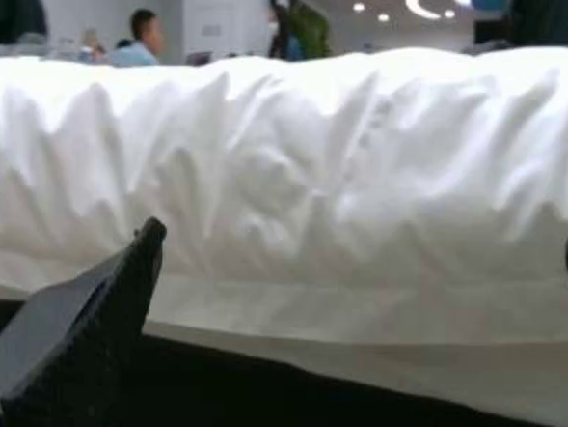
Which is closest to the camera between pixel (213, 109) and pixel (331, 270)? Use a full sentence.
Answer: Of pixel (213, 109) and pixel (331, 270), the one in front from the camera's view is pixel (331, 270).
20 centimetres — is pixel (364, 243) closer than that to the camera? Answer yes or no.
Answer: no
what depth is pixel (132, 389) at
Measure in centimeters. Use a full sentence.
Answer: The camera sees pixel (132, 389) at a depth of 64.9 centimetres.
